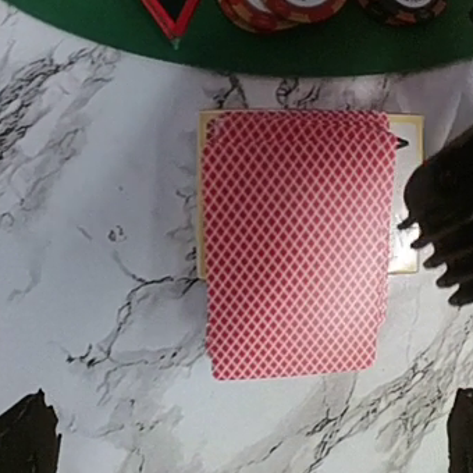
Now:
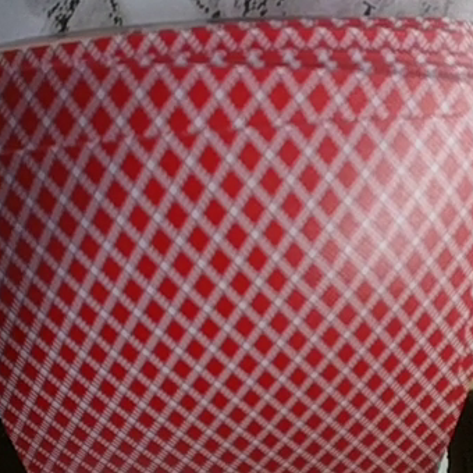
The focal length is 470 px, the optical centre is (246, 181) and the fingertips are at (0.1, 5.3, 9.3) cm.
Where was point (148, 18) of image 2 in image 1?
[258, 105]
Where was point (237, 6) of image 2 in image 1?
[294, 103]
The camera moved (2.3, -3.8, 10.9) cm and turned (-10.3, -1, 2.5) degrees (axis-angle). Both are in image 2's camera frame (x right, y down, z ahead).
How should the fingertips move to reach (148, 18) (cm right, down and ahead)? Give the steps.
Match in image 1: (258, 105)
Lens distortion: noticeable, but triangulation still works here
With the camera's turn undone = (258, 105) rotated by (10.3, 1, -2.5) degrees = (262, 14)
Shift in x = 262 − 148 = 114 px
Pixels from centre = 262 − 246 = 16 px
Depth = (focal length × move right − pixels from centre × move ahead) ÷ shift = (470 × 2.3 − 16 × 10.9) ÷ 114 = (1081 − 174.4) ÷ 114 = 906.6 ÷ 114 = 8.0 cm
Right of the camera ≈ -1.8 cm
Down from the camera ≈ -2.9 cm
Offset = (right, down, depth) − fingertips = (-1.8, -2.9, 8.0) − (0.1, 5.3, 9.3) = (-1.9, -8.2, -1.3) cm
Is that point where the fingertips would close? no
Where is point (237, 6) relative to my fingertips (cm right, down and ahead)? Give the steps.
Match in image 1: (294, 103)
Lens distortion: small
With the camera's turn undone = (294, 103) rotated by (10.3, 1, -2.5) degrees = (299, 10)
Shift in x = 299 − 237 = 62 px
Pixels from centre = 299 − 246 = 53 px
Depth = (focal length × move right − pixels from centre × move ahead) ÷ shift = (470 × 2.3 − 53 × 10.9) ÷ 62 = (1081 − 577.7) ÷ 62 = 503.3 ÷ 62 = 8.1 cm
Right of the camera ≈ -0.2 cm
Down from the camera ≈ -3.2 cm
Offset = (right, down, depth) − fingertips = (-0.2, -3.2, 8.1) − (0.1, 5.3, 9.3) = (-0.3, -8.5, -1.2) cm
Is that point where the fingertips would close? no
